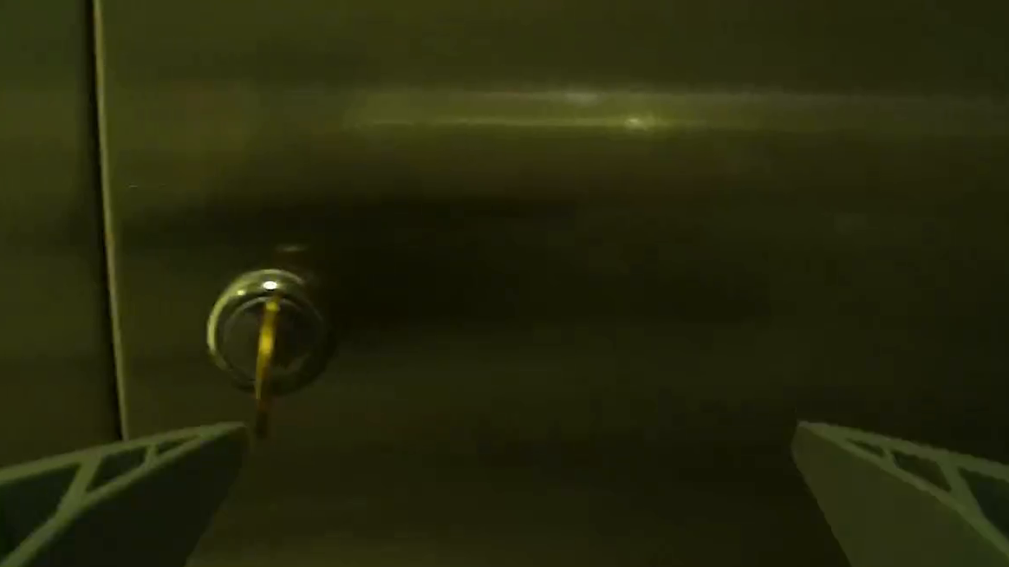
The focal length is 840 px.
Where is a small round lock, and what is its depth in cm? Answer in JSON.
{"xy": [237, 315], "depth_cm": 14.1}
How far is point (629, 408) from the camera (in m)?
0.164
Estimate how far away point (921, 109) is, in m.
0.170
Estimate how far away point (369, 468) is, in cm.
15.2
